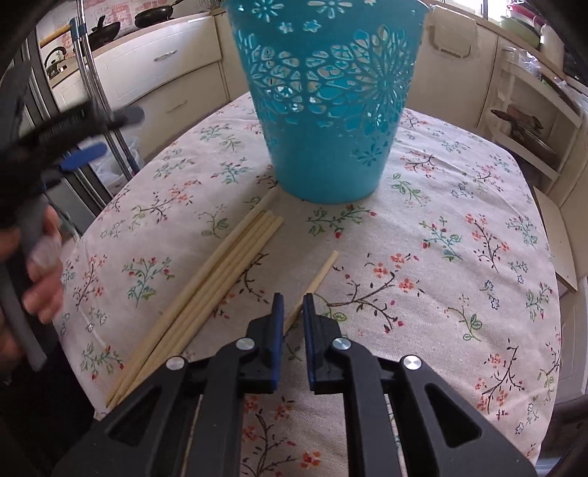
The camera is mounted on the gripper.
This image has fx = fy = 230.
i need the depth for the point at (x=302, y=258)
15.1 centimetres
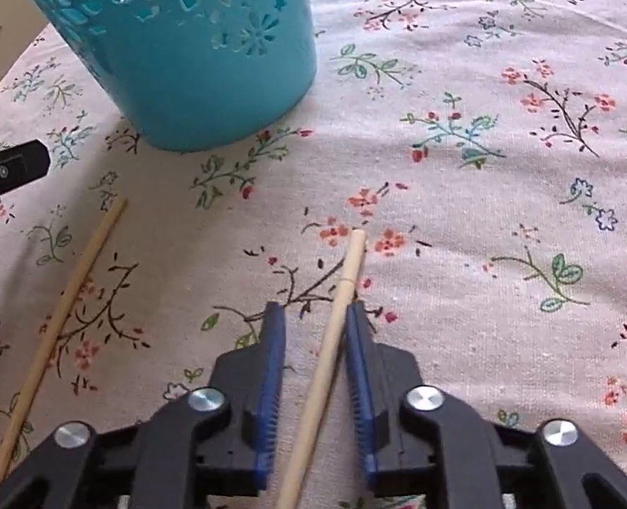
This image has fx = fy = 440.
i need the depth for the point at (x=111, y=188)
18.6 centimetres
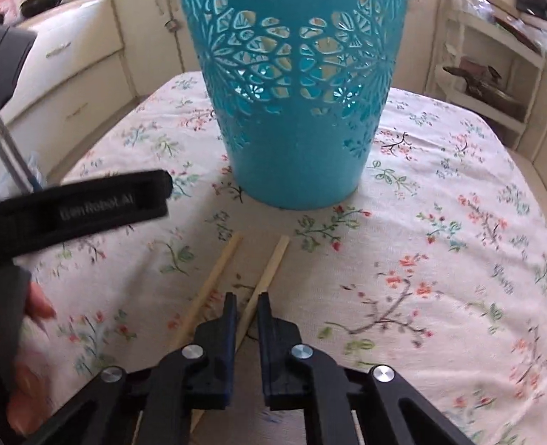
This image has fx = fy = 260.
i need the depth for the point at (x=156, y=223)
16.5 centimetres
